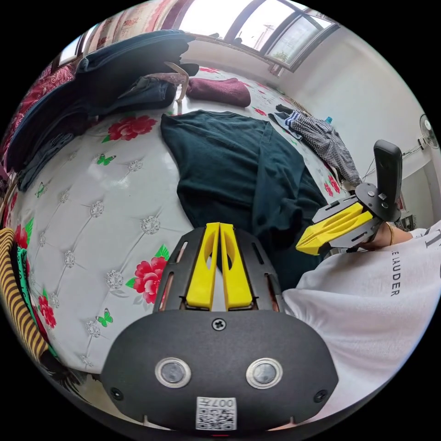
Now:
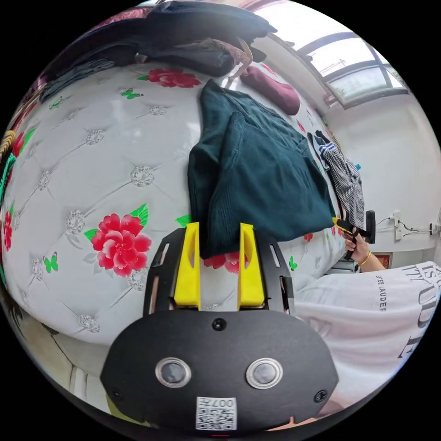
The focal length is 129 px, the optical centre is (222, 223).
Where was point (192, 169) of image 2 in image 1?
[185, 204]
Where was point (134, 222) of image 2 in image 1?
[160, 261]
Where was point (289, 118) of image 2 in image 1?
[245, 110]
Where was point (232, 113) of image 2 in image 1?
[194, 139]
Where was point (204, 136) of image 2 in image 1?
[182, 172]
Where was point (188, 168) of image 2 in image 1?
[182, 205]
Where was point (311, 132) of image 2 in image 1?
[271, 111]
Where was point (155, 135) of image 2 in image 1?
[144, 188]
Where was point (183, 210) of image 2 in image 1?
hidden
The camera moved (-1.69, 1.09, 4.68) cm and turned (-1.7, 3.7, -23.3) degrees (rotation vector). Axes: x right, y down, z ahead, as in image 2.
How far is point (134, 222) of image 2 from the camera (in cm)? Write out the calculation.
In image 1: (160, 261)
Lens distortion: too large to triangulate
Depth by eye ~ 14.9 cm
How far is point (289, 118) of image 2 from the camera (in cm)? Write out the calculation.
In image 1: (245, 110)
Lens distortion: too large to triangulate
Depth by eye ~ 44.3 cm
